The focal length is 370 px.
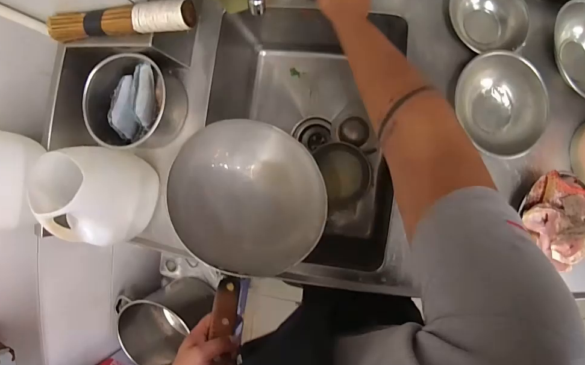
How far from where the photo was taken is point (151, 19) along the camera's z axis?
18.80 inches

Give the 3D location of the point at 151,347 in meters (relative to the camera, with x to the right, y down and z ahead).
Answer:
(-0.442, 0.557, 1.070)

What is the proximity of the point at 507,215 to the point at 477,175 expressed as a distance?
0.285ft

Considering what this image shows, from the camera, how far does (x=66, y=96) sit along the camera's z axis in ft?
1.90

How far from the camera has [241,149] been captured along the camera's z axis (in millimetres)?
702

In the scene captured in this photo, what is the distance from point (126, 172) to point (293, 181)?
0.30 m

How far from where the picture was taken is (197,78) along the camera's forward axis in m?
0.66

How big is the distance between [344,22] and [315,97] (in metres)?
0.43

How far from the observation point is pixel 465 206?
0.27 meters

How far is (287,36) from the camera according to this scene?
878mm

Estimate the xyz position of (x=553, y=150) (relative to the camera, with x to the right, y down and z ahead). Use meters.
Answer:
(0.482, -0.039, 0.559)

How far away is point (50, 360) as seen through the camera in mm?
770

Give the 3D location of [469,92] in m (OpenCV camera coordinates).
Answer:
(0.301, -0.141, 0.561)

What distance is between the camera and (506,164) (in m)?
0.59

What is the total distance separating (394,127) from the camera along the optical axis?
393mm
